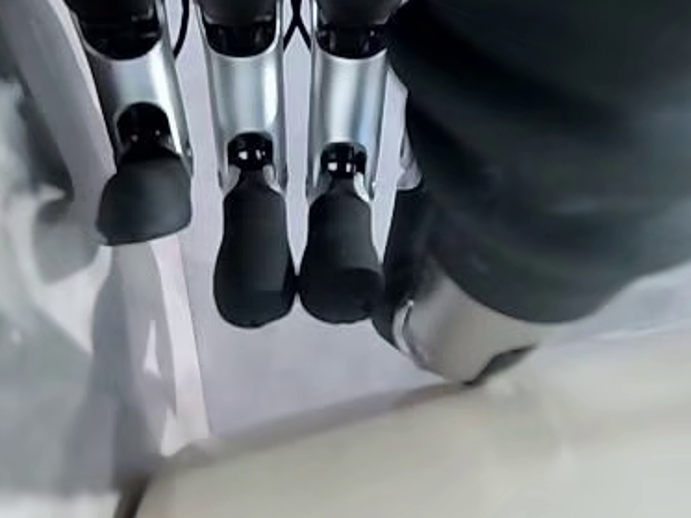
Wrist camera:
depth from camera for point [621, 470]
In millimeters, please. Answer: 127 millimeters.
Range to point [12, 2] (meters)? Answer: 0.094 meters.
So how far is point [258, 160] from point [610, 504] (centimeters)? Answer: 10.7 centimeters.
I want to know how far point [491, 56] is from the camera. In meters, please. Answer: 0.060 meters.
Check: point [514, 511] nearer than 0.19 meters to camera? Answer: Yes.
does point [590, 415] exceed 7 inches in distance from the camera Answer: No.
